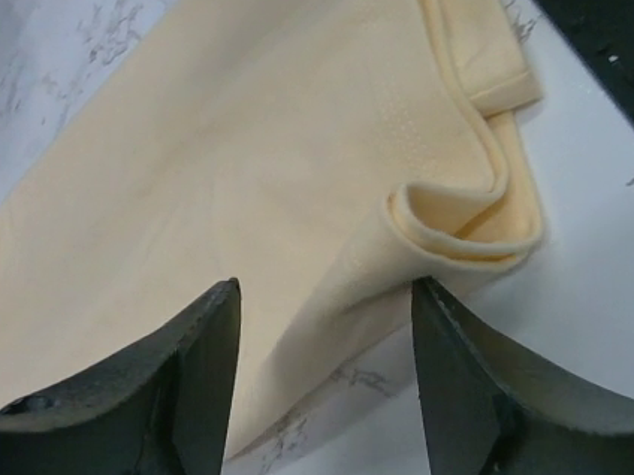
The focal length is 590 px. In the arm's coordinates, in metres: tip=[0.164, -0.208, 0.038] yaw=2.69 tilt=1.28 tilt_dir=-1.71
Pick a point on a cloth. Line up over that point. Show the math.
Cloth: at (302, 138)
Spot straight below the gripper: (326, 292)
Offset right in the picture ≈ -0.036 m
Offset up in the picture ≈ 0.060 m
Picture right, in the arm's axes = (cos(yaw), sin(yaw)) = (cos(2.69), sin(2.69)) = (-0.900, 0.436)
Picture up, in the arm's axes = (-sin(yaw), cos(yaw)) = (-0.436, -0.900)
Move = offset right · picture right + offset up · picture up = -0.036 · (-0.900, 0.436) + 0.060 · (-0.436, -0.900) = (0.006, -0.070) m
New position = tip + move = (0.164, -0.208) + (0.006, -0.070) = (0.170, -0.278) m
Length of the move = √(0.006² + (-0.070)²) = 0.070 m
Lined up to begin with (within 0.02 m)? 0.070 ≥ 0.02, so no
